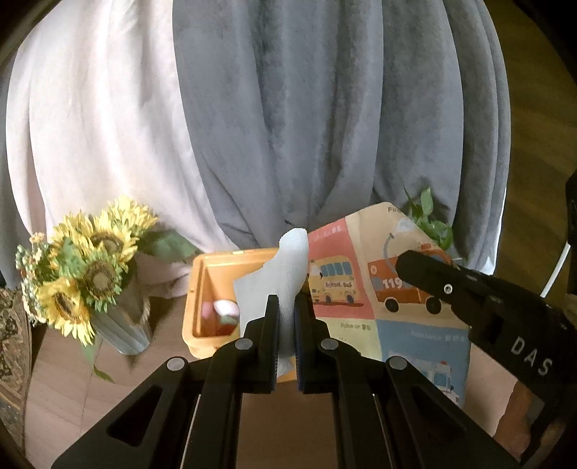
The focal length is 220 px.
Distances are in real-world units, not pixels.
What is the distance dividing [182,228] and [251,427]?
1.175 ft

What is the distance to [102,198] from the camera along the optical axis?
0.977ft

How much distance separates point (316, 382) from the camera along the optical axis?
6.6cm

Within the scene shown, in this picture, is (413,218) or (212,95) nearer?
(212,95)

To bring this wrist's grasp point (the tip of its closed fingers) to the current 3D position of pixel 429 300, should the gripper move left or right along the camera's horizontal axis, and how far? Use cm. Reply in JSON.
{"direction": "right", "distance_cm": 8.2}

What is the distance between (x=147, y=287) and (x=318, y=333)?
1.638ft

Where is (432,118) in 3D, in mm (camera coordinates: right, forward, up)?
(263, 284, 229)

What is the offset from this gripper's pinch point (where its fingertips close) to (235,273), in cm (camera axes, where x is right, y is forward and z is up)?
(-9.0, 25.8, -1.5)

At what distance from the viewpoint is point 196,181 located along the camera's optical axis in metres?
0.401

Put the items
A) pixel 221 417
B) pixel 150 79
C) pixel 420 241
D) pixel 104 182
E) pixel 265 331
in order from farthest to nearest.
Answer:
pixel 104 182 > pixel 150 79 > pixel 420 241 > pixel 265 331 > pixel 221 417

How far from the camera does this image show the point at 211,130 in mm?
305

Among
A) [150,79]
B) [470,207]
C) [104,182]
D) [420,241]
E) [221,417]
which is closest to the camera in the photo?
[221,417]

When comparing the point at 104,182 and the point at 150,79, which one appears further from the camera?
the point at 104,182

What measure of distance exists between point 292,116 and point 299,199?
0.157 m

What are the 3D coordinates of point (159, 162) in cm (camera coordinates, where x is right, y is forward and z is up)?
(-20.4, 29.8, 13.4)

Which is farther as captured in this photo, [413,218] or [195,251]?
[195,251]

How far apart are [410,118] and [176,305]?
0.617 metres

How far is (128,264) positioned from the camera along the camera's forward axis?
0.284 metres

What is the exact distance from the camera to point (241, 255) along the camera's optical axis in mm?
380

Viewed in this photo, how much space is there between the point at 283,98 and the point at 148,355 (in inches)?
19.82

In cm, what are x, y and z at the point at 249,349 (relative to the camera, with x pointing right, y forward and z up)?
(-1.4, 7.7, -4.0)

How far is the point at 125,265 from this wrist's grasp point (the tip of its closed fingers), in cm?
22.2

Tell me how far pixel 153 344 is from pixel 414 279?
1.461ft

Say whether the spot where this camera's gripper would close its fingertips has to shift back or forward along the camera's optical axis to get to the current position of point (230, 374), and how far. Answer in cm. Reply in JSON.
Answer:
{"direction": "back", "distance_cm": 6.7}

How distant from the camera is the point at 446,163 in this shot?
31.8cm

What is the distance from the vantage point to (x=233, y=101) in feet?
0.871

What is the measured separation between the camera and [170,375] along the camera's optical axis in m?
0.060
